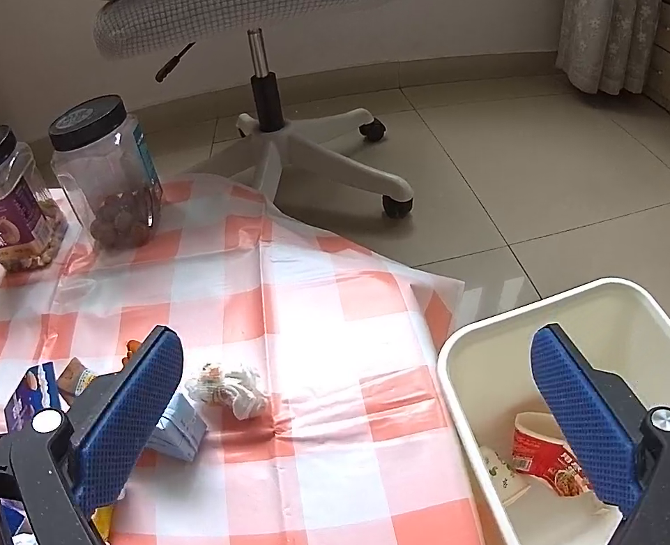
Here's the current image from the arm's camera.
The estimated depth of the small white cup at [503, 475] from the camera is 423mm.
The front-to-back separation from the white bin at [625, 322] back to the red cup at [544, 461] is 84mm.
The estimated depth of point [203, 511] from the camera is 265mm.
